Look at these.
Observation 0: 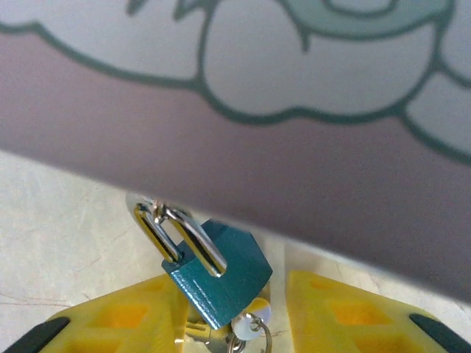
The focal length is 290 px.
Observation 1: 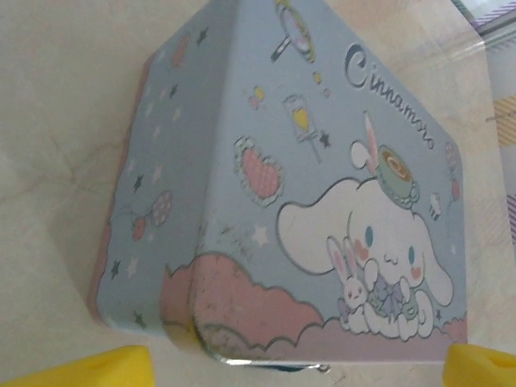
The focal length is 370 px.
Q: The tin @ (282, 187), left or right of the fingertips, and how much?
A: Something like 0.4 cm left.
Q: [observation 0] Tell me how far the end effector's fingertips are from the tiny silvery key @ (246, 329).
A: I'd put it at 1.3 cm.
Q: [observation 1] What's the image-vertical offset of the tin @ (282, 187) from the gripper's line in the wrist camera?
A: Around 3.5 cm up, I think.
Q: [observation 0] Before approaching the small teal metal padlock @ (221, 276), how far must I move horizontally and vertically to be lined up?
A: 0.4 cm left and 1.8 cm up should do it.
